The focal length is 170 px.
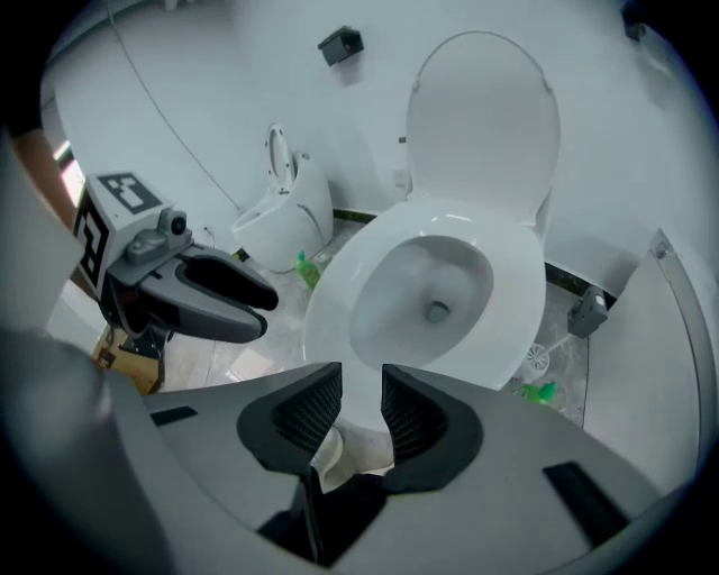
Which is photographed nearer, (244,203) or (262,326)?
(262,326)

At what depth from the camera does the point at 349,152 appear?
2.781 ft

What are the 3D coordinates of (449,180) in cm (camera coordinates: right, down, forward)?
(21.5, -25.2, 34.9)

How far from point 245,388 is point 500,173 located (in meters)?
0.499

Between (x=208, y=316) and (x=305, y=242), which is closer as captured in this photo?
(x=208, y=316)

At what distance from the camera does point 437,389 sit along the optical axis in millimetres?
65

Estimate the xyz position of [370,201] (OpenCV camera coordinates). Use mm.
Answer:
(57, -535, 1040)

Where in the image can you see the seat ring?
[499,327]

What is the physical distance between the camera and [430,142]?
32.3cm

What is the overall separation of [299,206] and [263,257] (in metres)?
0.369

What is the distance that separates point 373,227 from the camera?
0.362 meters

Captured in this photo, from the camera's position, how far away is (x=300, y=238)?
3.020 feet

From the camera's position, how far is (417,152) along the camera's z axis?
35.5 centimetres

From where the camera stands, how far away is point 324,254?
3.518ft

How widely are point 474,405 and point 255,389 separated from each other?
99 millimetres

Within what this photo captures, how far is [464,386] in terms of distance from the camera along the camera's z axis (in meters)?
0.065

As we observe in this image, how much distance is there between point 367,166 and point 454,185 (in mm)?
690

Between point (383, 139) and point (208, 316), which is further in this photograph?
point (383, 139)
